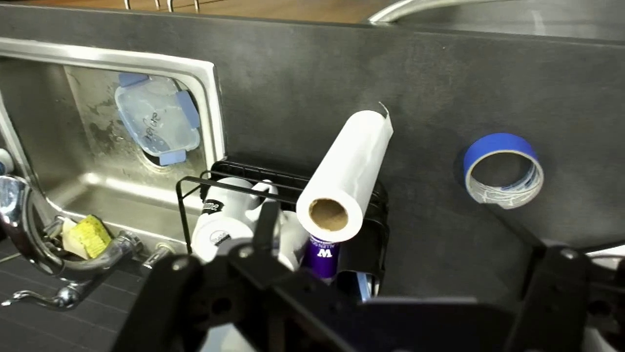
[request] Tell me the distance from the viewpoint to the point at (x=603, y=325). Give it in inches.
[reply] 4.5
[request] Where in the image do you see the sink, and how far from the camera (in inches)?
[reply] (x=218, y=113), 22.6 inches
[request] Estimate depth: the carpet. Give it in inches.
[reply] not in this picture
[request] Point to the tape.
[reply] (x=501, y=143)
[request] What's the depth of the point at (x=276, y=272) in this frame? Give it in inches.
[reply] 4.0
